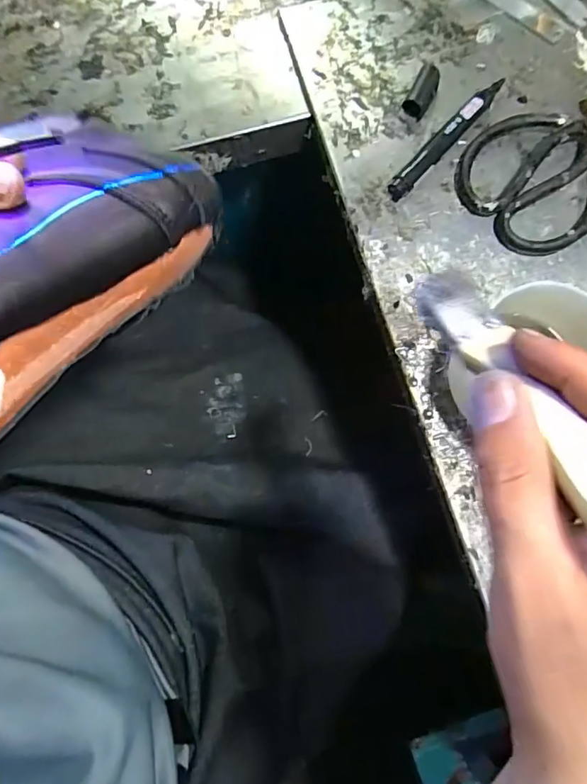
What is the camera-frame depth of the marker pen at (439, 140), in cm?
38.0
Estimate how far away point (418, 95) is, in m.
0.381
